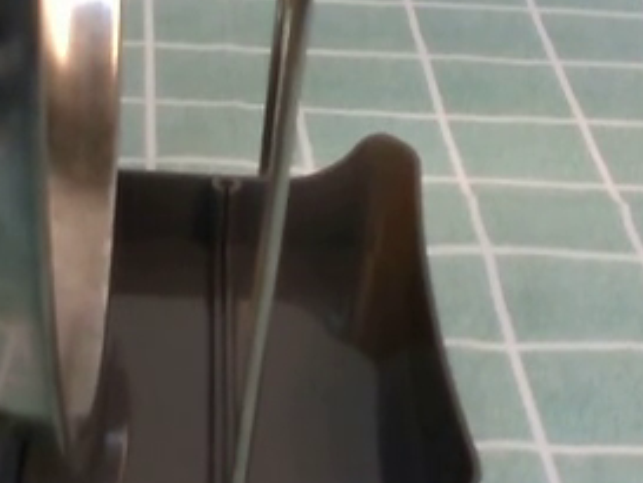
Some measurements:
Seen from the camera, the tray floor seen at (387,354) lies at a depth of 39.3 centimetres.
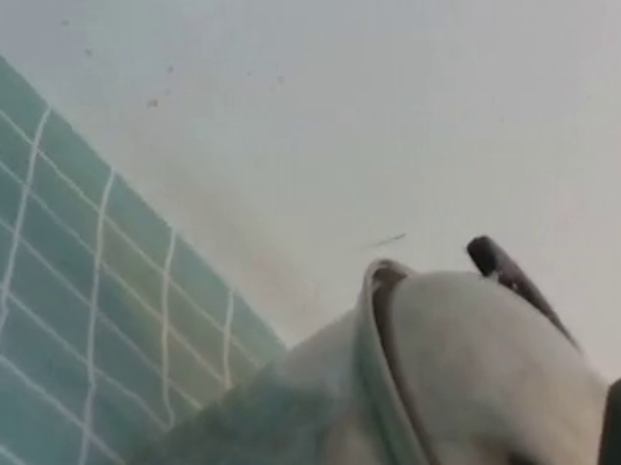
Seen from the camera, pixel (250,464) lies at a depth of 35.2 centimetres.
